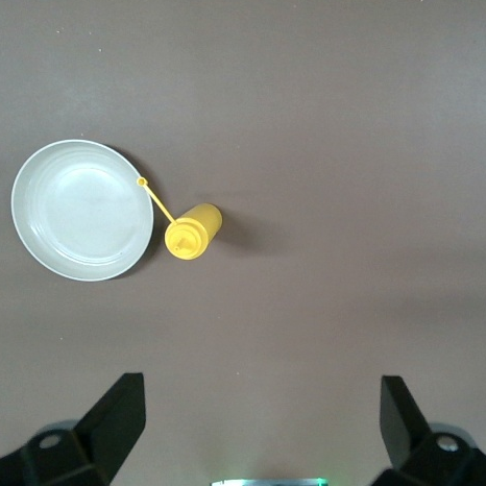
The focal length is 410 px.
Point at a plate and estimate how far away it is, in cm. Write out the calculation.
Location: (82, 214)
Edges: (11, 210), (151, 210)
Apparent size = 151 - 11 = 140 px
Physical size ≈ 19.6 cm
Depth = focal length * physical size / apparent size = 410 * 19.6 / 140 = 57.4 cm
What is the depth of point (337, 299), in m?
0.607
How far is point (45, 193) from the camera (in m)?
0.569
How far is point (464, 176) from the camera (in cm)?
57.0
